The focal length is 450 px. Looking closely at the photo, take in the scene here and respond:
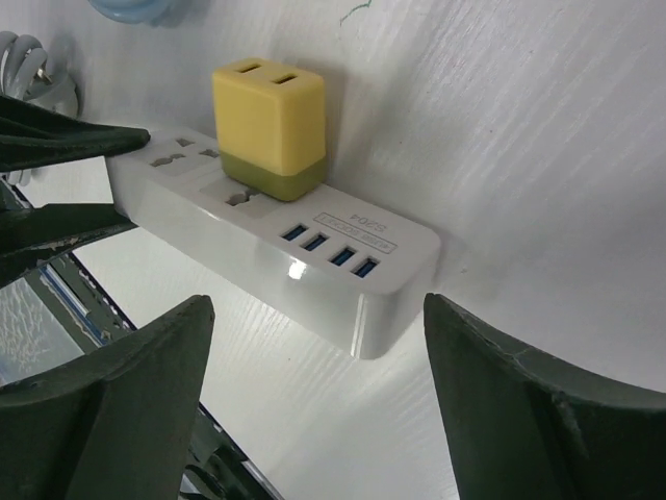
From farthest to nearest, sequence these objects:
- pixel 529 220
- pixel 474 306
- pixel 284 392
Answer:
pixel 284 392 → pixel 474 306 → pixel 529 220

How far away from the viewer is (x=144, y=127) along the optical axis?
26.3 cm

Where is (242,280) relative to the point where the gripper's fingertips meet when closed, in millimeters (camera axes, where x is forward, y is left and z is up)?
(24, 29, 5)

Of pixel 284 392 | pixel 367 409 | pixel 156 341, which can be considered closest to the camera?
pixel 156 341

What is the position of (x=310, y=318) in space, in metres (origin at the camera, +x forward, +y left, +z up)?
(0.156, 0.008, -0.024)

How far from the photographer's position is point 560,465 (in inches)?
2.57

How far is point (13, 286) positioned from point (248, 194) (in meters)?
0.49

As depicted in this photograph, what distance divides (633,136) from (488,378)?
9.0 centimetres

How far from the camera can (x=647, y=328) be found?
14.8 centimetres

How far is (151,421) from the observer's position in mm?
95

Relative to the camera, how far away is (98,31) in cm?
25.6

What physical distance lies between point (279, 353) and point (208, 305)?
0.13 metres

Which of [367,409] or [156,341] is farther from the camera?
[367,409]

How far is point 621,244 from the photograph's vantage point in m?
0.14

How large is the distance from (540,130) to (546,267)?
47 millimetres

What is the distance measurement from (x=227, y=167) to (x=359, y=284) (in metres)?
0.08

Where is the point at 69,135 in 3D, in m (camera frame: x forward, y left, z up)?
(0.197, 0.118, 0.051)

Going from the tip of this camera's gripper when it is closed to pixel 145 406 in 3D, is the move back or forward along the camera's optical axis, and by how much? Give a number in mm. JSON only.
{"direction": "back", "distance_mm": 58}

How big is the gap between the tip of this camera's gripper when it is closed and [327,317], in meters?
0.007

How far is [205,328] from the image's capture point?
13.8 centimetres

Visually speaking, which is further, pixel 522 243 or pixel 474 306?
pixel 474 306

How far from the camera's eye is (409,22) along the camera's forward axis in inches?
6.10

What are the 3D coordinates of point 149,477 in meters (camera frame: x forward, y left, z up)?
(0.093, 0.039, -0.048)

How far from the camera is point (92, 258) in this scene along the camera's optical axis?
374 mm

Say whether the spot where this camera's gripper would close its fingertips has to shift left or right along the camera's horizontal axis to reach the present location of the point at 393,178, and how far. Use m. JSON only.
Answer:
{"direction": "right", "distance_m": 0.030}

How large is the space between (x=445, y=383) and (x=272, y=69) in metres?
0.13

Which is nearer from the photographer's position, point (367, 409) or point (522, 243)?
point (522, 243)
